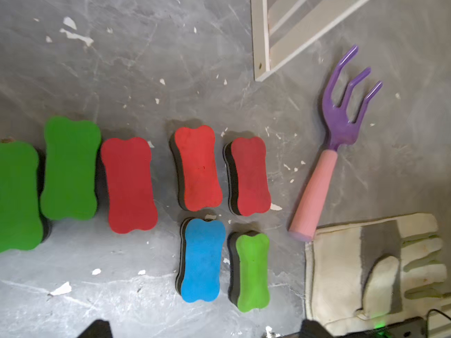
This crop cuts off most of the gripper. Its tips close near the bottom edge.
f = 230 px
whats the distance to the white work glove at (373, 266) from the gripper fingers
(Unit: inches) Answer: 12.4 in
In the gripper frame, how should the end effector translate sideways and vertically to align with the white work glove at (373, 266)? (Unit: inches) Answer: right: 9.0 in and down: 4.9 in
